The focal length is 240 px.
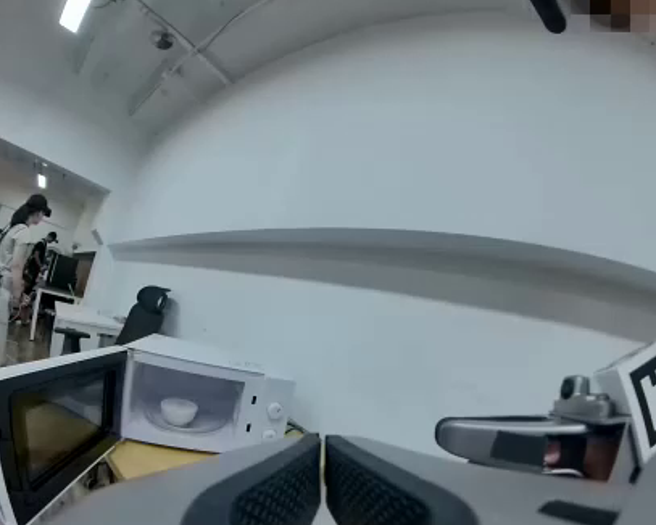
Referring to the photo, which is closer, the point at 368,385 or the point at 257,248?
the point at 368,385

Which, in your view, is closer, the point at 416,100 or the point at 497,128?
the point at 497,128

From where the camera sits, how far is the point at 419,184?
776 mm

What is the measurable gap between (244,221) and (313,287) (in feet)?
1.512

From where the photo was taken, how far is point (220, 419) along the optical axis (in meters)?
0.593

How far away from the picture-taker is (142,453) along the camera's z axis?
0.380 metres

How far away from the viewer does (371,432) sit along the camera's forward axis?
0.680 metres

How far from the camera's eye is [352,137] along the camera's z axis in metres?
1.001

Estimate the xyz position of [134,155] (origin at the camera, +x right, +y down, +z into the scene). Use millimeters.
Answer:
(-2477, -1526, 2668)

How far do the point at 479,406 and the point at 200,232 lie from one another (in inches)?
58.69

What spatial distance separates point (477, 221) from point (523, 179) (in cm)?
21.4

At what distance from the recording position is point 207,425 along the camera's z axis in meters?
0.537

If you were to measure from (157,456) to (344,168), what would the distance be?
1105mm

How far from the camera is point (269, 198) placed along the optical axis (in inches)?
42.72

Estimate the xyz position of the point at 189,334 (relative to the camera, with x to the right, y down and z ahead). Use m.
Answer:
(-0.830, 0.400, 1.280)

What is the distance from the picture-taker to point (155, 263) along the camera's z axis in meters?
1.794

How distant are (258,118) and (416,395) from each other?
1723mm

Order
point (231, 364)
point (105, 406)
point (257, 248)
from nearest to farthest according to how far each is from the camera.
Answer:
1. point (105, 406)
2. point (231, 364)
3. point (257, 248)

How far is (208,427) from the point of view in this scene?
20.87 inches

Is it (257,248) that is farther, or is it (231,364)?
(257,248)

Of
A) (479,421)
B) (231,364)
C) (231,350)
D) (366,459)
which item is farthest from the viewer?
(231,350)

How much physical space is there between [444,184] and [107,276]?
3494mm

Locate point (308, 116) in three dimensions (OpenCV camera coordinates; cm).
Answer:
(-9.5, -75.8, 121.2)
